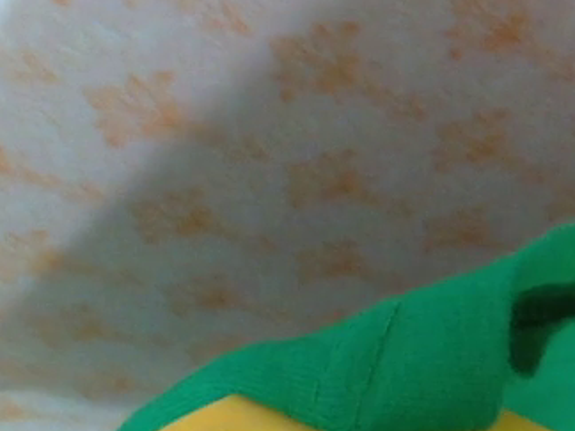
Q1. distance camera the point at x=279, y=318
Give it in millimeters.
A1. The camera is 555mm from the point at x=279, y=318.

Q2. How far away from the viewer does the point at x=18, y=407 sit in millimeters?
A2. Estimated at 605mm.

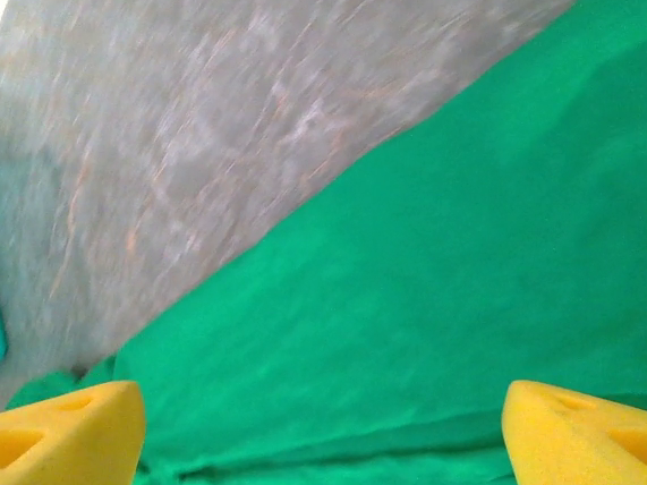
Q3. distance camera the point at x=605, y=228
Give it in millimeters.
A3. The camera is 160mm from the point at x=605, y=228.

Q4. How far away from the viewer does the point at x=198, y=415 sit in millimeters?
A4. Estimated at 312mm.

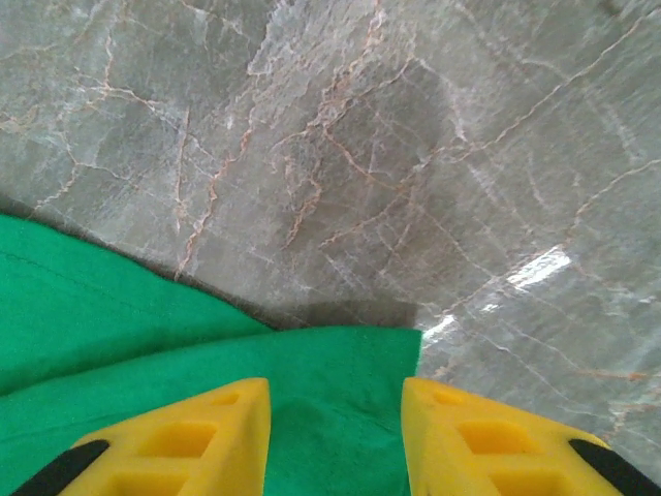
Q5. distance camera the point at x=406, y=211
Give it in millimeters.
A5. The camera is 114mm from the point at x=406, y=211.

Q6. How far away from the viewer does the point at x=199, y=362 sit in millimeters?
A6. Estimated at 125mm.

